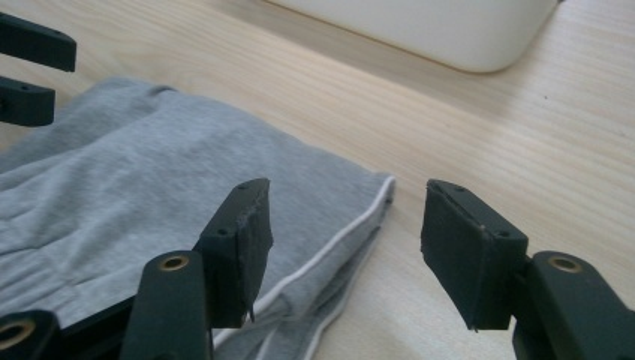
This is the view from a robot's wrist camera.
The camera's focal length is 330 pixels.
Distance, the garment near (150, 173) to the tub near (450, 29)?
20.5 cm
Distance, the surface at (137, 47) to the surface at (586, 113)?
35.0 cm
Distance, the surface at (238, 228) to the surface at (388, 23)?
21.5 cm
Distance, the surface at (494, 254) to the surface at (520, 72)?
22.0 cm
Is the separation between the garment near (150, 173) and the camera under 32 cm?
Yes
